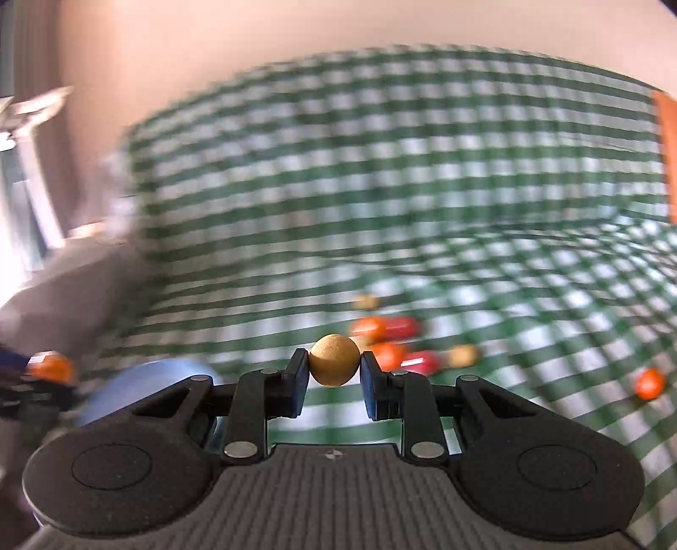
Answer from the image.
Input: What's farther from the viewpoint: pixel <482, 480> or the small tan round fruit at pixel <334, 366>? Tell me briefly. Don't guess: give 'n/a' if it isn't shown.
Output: It would be the small tan round fruit at pixel <334, 366>.
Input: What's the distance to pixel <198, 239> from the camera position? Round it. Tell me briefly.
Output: Depth: 66 centimeters.
